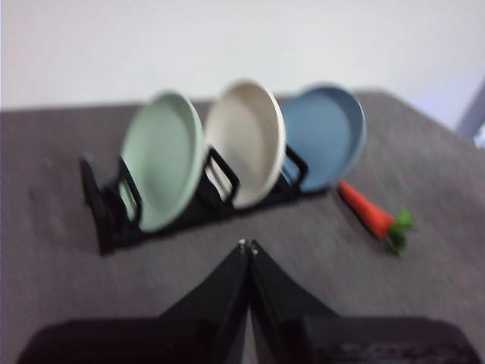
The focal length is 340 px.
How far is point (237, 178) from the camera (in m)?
0.52
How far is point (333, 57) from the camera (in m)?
1.01
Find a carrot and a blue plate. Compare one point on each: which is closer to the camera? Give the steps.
Carrot: pixel (388, 227), depth ≈ 55.4 cm
Blue plate: pixel (323, 119), depth ≈ 62.0 cm
Comparison: 55.4 < 62.0
Answer: carrot
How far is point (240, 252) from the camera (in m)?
0.12
